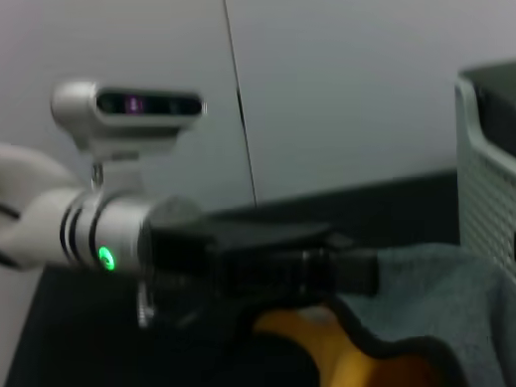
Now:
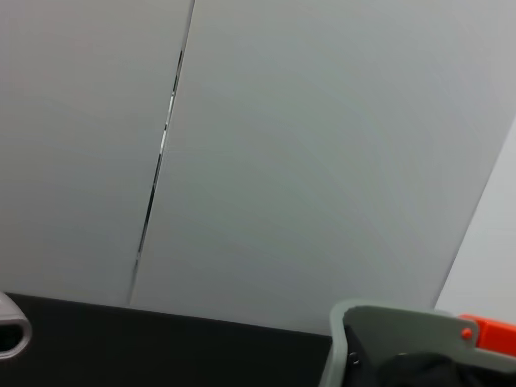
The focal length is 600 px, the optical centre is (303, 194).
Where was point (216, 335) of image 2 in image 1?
[342, 197]
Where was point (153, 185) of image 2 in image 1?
[238, 83]
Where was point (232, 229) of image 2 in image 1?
[320, 100]
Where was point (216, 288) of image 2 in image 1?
[325, 160]
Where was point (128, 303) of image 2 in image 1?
[257, 200]
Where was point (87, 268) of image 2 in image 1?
[211, 179]
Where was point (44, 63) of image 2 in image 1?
[108, 3]
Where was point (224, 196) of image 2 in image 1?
[302, 71]
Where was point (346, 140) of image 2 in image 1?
out of view
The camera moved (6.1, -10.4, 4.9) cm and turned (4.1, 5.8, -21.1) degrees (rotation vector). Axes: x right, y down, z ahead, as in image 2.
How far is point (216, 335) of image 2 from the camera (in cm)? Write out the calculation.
Match in image 1: (342, 197)
Lens distortion: small
Without the rotation = (342, 197) rotated by (-4.1, -5.8, 21.1) degrees = (271, 242)
Disparity in y = 242 - 335 = -93 px
Pixels from centre = 242 - 194 = 48 px
Depth = (focal length * move down - pixels from centre * move ahead) / disparity = (600 * (-10.4) - 48 * 4.9) / (-93) = (-6240 - 235.2) / (-93) = -6475.2 / (-93) = 69.6 cm
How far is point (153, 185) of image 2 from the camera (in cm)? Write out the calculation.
Match in image 1: (238, 83)
Lens distortion: small
Without the rotation = (238, 83) rotated by (-4.1, -5.8, 21.1) degrees = (215, 98)
Disparity in y = 98 - 185 = -87 px
Pixels from centre = 98 - 194 = -96 px
Depth = (focal length * move down - pixels from centre * move ahead) / disparity = (600 * (-10.4) - (-96) * 4.9) / (-87) = (-6240 - (-470.4)) / (-87) = -5769.6 / (-87) = 66.3 cm
